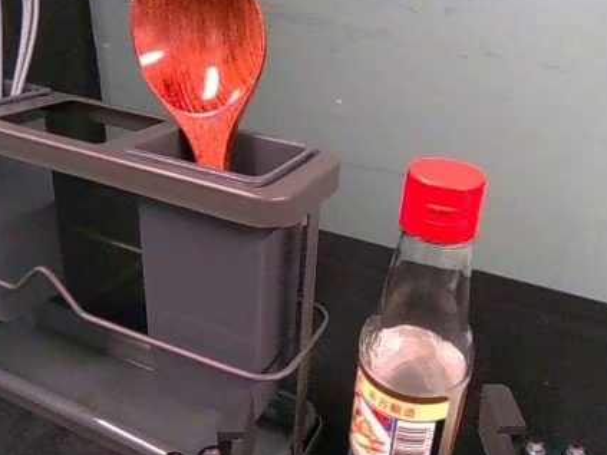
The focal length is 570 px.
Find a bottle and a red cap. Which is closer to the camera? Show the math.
Bottle: at (418, 340), depth ≈ 22.0 cm
Red cap: at (442, 188), depth ≈ 19.4 cm
Comparison: 19.4 < 22.0
Closer: red cap
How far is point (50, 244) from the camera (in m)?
0.32
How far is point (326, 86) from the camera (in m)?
0.79
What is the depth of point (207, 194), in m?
0.20
